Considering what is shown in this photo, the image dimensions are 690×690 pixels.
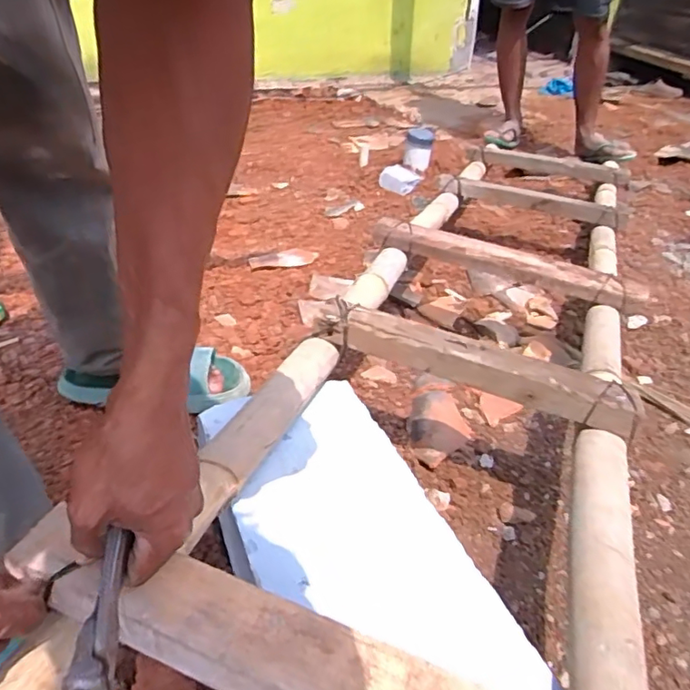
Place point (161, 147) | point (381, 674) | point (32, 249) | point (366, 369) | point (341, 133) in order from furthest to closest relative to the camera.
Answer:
1. point (341, 133)
2. point (366, 369)
3. point (32, 249)
4. point (381, 674)
5. point (161, 147)

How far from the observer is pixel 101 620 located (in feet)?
1.016

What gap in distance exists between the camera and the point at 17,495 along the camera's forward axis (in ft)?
1.696

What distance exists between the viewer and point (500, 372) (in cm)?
65.8

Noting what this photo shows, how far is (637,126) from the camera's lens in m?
2.411

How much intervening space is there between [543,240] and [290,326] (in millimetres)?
798

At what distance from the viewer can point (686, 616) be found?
659mm

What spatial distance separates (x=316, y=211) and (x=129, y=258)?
1295mm

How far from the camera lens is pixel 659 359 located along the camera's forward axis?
112.3 centimetres

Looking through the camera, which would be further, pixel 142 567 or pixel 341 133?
pixel 341 133

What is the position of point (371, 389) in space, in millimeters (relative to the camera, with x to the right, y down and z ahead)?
(48, 78, 1003)

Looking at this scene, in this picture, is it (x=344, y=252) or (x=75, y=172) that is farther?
(x=344, y=252)

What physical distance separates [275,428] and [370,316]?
0.203 metres

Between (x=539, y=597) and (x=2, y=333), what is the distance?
989 mm

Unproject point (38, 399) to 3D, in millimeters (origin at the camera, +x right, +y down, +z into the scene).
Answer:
(-479, 86, 883)

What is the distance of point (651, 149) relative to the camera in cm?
210.3

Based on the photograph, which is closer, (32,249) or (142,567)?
(142,567)

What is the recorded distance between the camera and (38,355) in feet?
3.235

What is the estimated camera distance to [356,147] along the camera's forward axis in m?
2.071

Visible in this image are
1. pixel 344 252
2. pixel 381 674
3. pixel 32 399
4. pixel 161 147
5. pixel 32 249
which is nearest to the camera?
pixel 161 147

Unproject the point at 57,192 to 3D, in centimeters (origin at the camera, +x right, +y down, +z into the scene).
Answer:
(-31.1, -16.5, 61.1)

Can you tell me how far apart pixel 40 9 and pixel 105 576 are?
448 millimetres

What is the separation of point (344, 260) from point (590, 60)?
1.088 m
